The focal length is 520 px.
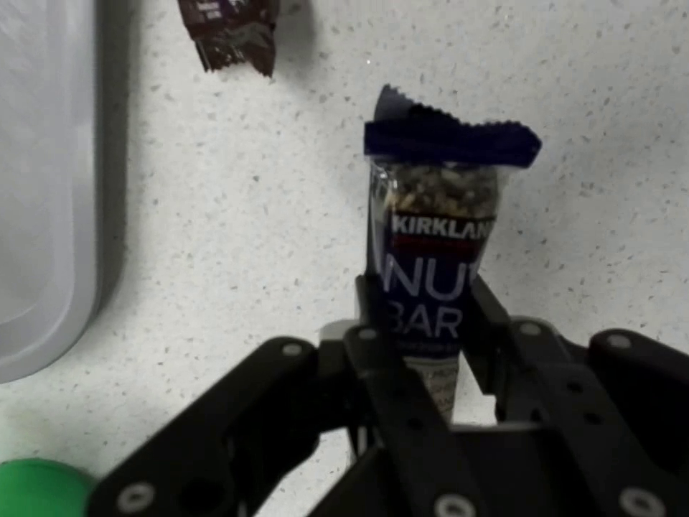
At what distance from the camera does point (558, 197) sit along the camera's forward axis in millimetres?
226

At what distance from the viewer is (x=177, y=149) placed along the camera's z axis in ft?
0.642

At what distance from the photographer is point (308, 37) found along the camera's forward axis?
0.186 metres

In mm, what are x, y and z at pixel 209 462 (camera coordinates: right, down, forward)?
(-22, 33, 85)

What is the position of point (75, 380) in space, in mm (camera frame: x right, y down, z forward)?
(-122, 55, 233)

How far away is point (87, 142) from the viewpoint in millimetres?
173

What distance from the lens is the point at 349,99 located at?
0.197m

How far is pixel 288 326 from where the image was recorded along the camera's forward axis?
23.6cm

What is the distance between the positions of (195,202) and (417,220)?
0.341 ft

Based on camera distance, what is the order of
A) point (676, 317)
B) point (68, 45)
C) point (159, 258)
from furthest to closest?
point (676, 317)
point (159, 258)
point (68, 45)

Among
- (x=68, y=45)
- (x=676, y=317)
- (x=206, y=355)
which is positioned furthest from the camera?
(x=676, y=317)

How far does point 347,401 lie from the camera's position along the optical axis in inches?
4.81

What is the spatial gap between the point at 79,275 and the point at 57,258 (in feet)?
0.063

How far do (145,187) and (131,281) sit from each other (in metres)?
0.042

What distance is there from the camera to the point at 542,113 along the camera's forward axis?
0.688ft

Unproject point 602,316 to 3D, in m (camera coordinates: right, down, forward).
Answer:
(0.123, 0.028, 0.256)

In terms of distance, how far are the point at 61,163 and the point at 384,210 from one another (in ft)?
0.416

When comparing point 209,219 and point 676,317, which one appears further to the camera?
point 676,317

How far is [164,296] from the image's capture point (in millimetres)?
221

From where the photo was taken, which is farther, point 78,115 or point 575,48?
point 575,48

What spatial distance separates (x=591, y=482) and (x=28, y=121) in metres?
0.199

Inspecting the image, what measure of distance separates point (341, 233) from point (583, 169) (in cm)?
10.4

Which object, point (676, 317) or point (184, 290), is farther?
point (676, 317)
